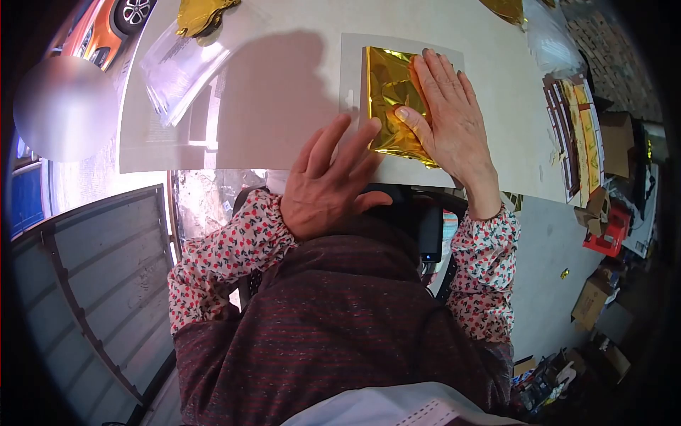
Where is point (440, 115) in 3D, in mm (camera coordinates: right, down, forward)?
(105, -105, 205)

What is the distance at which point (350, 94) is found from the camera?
0.227 m

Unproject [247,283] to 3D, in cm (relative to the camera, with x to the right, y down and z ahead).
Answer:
(-21.4, 16.0, 43.1)

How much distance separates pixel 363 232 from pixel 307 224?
0.583 feet

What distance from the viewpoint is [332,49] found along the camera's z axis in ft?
0.692

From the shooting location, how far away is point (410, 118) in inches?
8.43

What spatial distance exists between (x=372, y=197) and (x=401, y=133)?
0.081m

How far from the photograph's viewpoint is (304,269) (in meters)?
0.312

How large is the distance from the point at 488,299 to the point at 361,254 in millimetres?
206

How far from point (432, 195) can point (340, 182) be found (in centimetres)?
45.2

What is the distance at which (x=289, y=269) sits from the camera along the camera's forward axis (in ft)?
1.065

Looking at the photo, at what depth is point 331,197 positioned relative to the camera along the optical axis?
21.0 cm

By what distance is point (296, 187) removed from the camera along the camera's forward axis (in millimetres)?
222

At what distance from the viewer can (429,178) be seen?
250 mm

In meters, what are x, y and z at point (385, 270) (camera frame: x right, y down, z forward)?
(0.063, 0.091, 0.323)

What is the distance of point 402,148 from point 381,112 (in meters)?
0.046

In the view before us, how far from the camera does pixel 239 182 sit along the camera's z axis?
1.047 metres

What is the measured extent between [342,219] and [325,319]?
189mm
